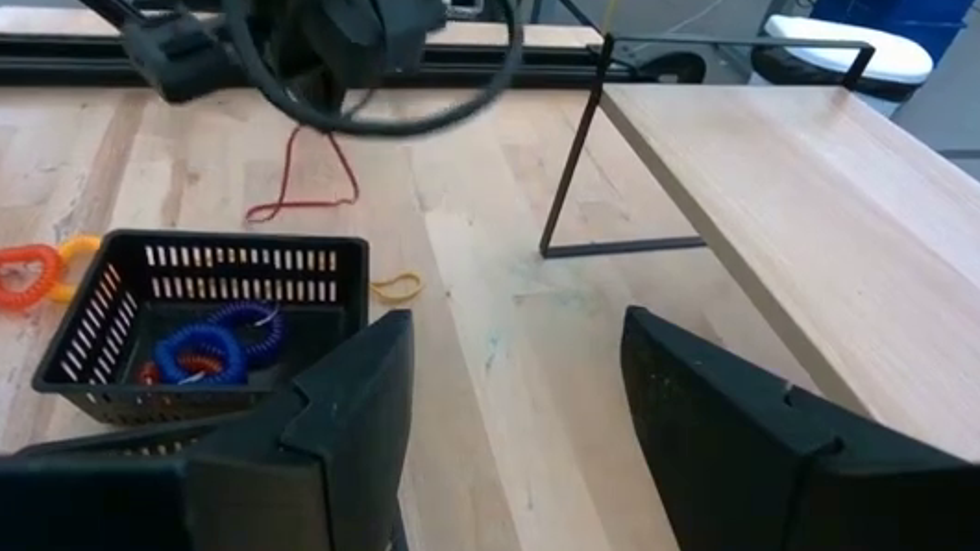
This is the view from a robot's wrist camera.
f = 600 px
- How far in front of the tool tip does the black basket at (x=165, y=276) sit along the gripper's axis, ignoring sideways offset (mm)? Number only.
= 244
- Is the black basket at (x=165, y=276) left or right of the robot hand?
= left
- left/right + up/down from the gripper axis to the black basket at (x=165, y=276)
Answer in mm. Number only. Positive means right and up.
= -194, -103
